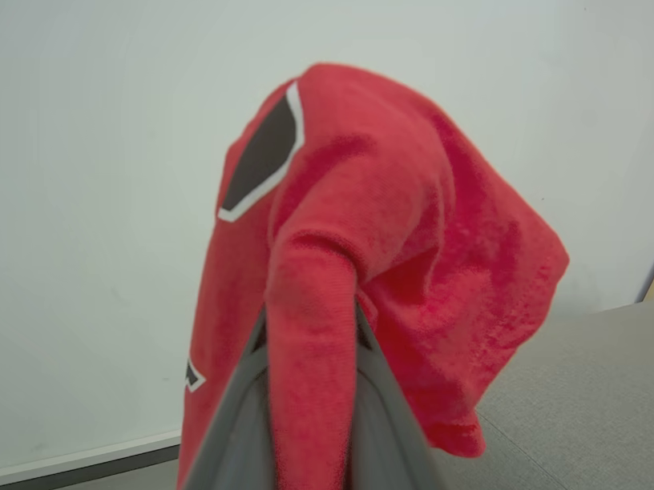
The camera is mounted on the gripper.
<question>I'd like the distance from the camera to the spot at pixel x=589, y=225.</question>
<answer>About 1.10 m.</answer>
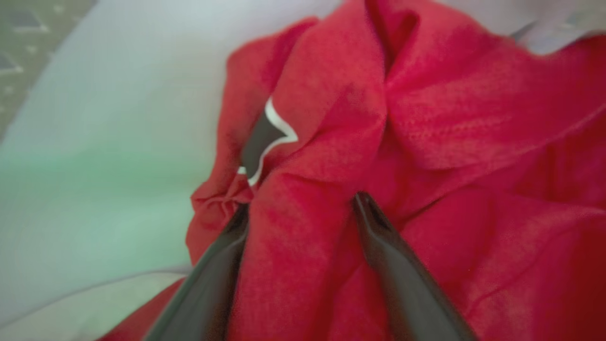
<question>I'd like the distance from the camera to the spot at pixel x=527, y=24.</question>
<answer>About 0.14 m.</answer>
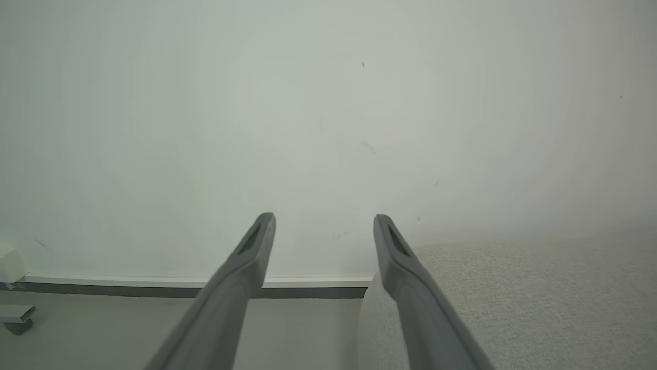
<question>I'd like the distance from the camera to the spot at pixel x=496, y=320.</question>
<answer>About 0.23 m.</answer>
